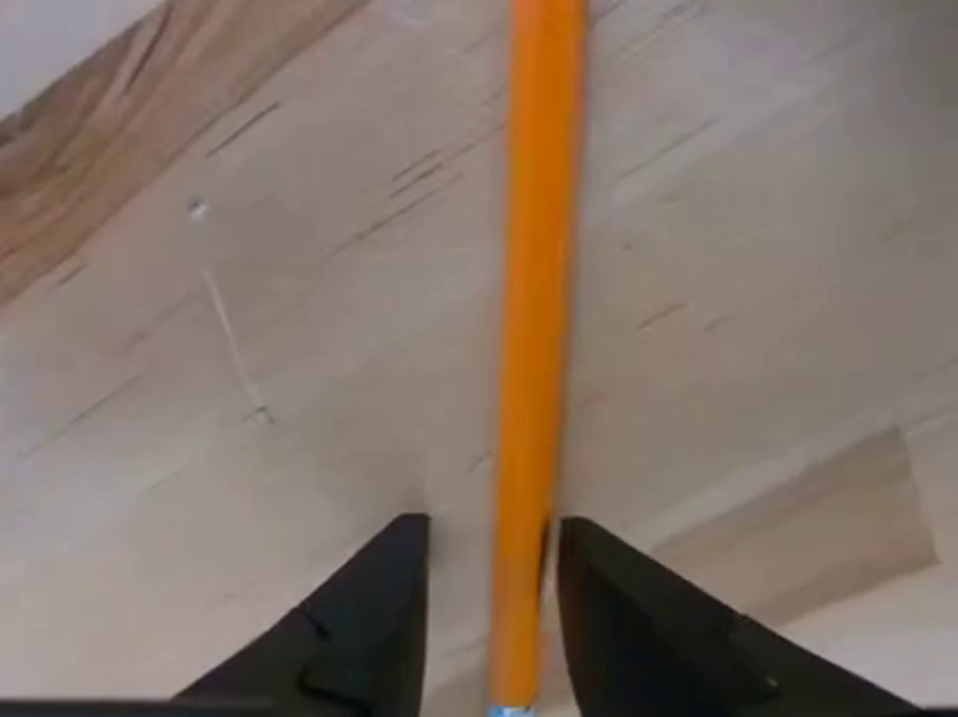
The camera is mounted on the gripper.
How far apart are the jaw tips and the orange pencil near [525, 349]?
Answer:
About 0.03 m from the orange pencil near [525, 349].
